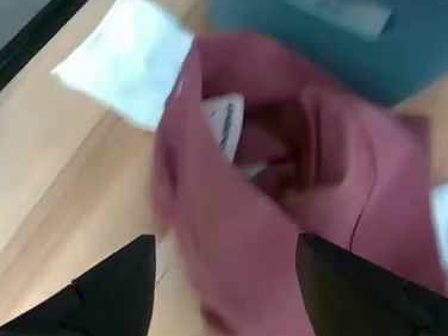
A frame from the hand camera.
Your fingertips get to the teal bin at [392, 30] if you move the hand 8 cm right, 6 cm up and 10 cm forward.
